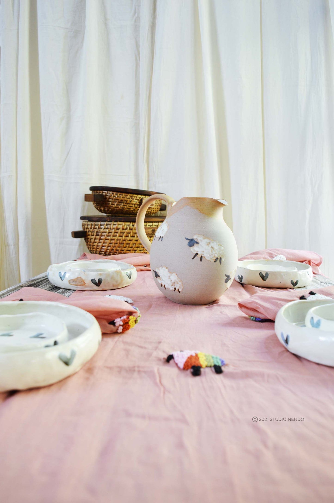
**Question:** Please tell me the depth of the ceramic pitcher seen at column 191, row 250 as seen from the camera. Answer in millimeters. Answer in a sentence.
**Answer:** The range from the camera to the ceramic pitcher seen at column 191, row 250 is 737 mm.

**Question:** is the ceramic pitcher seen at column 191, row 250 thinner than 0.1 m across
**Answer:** no

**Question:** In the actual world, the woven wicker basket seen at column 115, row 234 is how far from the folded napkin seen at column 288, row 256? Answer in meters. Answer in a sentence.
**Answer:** The woven wicker basket seen at column 115, row 234 and the folded napkin seen at column 288, row 256 are 0.487 m apart.

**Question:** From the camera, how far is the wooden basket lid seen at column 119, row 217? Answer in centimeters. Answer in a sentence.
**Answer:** Looking through the camera, the wooden basket lid seen at column 119, row 217 is about 129.3 cm away.

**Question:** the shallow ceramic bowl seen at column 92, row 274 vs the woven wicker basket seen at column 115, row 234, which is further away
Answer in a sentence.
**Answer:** Between the shallow ceramic bowl seen at column 92, row 274 and the woven wicker basket seen at column 115, row 234, the greater distance from the camera belongs to the woven wicker basket.

